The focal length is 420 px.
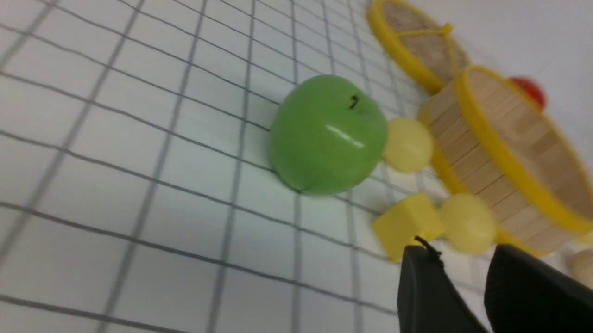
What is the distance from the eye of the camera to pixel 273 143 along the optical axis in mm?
280

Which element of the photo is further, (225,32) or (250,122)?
(225,32)

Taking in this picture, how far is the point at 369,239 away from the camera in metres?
0.310

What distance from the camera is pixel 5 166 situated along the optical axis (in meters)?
0.192

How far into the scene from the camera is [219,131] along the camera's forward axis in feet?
0.940

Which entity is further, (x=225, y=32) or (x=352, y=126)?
(x=225, y=32)

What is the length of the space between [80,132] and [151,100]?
0.055m

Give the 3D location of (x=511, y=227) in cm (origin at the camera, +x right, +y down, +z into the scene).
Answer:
(20.6, 5.4, 40.7)

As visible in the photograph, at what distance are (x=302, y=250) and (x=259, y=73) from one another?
0.168 meters

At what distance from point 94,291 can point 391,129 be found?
27.6cm

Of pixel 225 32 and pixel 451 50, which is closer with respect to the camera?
pixel 225 32

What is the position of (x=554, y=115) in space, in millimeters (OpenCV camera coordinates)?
(565, -125, 928)

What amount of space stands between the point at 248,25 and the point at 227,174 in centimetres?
19.2

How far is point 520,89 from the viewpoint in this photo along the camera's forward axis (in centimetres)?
53.3

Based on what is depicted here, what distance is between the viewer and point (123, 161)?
229 millimetres

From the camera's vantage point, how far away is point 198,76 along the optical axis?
1.021ft

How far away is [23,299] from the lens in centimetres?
16.3
